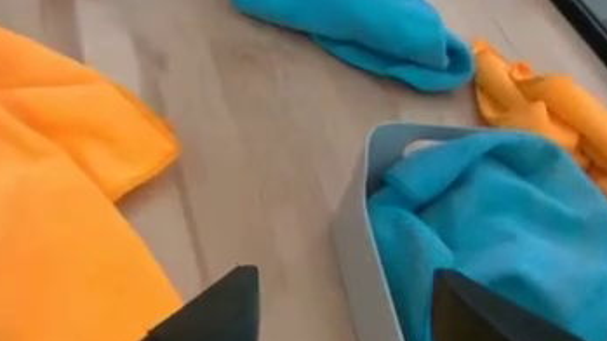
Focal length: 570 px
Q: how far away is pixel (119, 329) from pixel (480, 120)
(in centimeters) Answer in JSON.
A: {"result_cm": 34.2}
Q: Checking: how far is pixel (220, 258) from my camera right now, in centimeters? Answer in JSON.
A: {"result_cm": 33.1}
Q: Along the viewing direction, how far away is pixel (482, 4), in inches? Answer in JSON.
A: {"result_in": 24.2}
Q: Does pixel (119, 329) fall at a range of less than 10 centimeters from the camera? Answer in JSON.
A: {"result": false}
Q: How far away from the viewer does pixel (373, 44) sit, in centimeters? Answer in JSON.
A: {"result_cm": 47.0}
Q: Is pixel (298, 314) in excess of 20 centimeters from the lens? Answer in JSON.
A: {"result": true}
